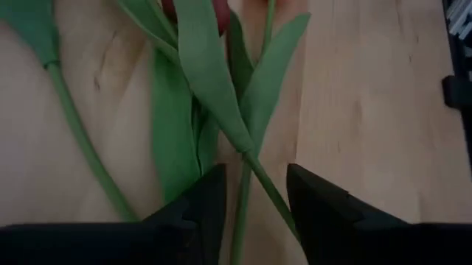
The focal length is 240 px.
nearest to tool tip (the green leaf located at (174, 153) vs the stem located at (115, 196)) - The green leaf.
